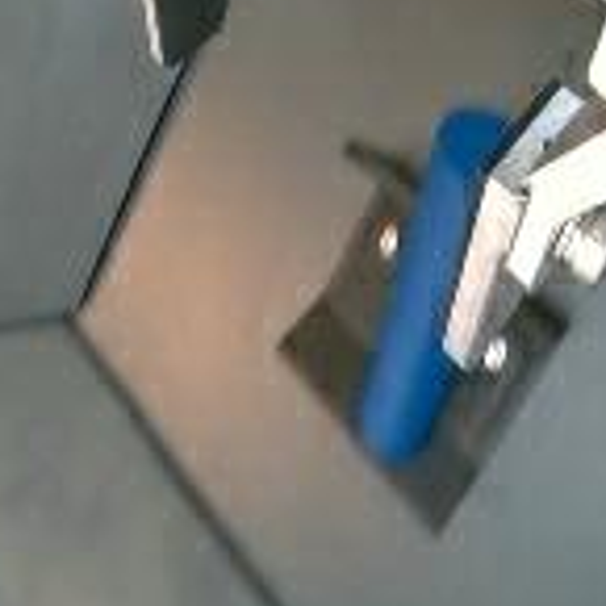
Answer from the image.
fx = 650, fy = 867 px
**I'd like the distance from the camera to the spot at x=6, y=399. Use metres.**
The camera is 0.475 metres from the spot at x=6, y=399.

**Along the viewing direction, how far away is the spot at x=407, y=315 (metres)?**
0.298 metres or so.

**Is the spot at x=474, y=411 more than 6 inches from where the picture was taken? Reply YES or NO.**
YES

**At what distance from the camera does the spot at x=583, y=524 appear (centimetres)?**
Maybe 35.1 centimetres.

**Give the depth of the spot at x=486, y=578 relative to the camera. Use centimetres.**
Estimated at 37.5 centimetres.

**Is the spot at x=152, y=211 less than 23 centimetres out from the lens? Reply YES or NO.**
NO

